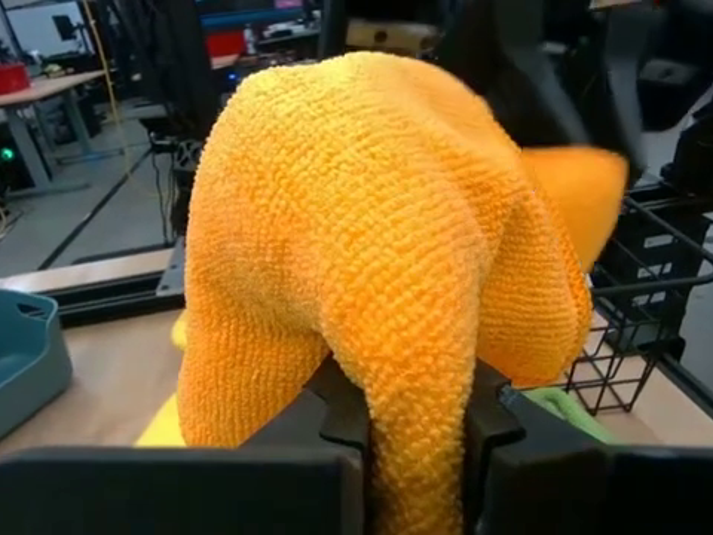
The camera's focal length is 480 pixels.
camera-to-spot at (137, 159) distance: 181 inches
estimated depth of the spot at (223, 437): 4 inches
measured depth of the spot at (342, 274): 3 inches
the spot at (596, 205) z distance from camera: 5 inches
